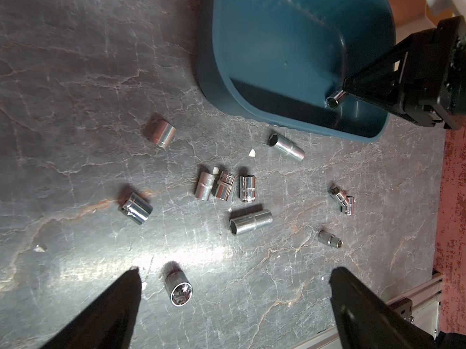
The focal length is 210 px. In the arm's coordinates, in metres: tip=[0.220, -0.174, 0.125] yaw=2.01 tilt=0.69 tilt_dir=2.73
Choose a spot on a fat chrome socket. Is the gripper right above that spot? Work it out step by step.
Fat chrome socket: pixel (247, 180)
Going straight down, the gripper lands at: (167, 213)
Gap right in the image ≈ 0.078 m
Gap up in the image ≈ 0.024 m
Image right, in the arm's axes = (cos(yaw), sin(yaw)) = (cos(2.01), sin(2.01)) = (-0.425, 0.905)
Image up, in the arm's axes = (-sin(yaw), cos(yaw)) = (-0.905, -0.425)
Move = gap right × image right + gap up × image up = 0.078 × (-0.425, 0.905) + 0.024 × (-0.905, -0.425) = (-0.055, 0.060) m
New position = tip + move = (0.220, -0.174) + (-0.055, 0.060) = (0.165, -0.114) m
Length of the move = √((-0.055)² + 0.060²) = 0.081 m
Lined up (within 0.02 m)? 0.081 ≥ 0.02, so no
